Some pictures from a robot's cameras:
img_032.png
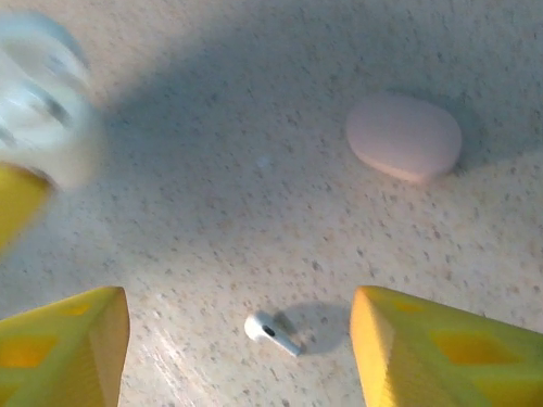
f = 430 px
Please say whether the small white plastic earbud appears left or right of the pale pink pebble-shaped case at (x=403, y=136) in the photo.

left

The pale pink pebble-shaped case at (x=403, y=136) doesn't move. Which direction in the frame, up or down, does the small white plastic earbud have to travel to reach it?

up

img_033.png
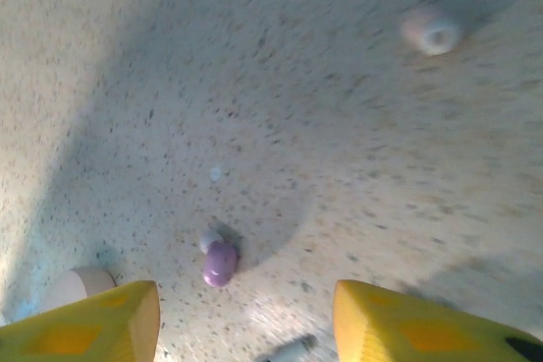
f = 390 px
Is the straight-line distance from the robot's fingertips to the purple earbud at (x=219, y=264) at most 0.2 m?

yes

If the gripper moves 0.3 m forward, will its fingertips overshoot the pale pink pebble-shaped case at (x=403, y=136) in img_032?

yes

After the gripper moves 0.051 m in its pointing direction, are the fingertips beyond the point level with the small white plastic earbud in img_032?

no

